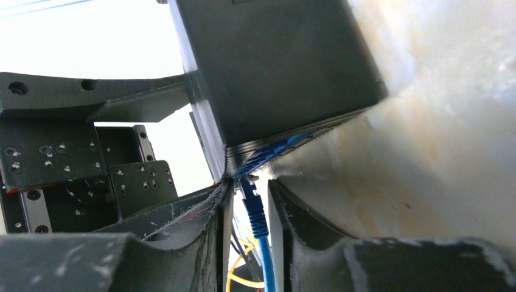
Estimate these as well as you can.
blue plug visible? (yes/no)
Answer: Yes.
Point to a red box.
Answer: The camera can't see the red box from here.
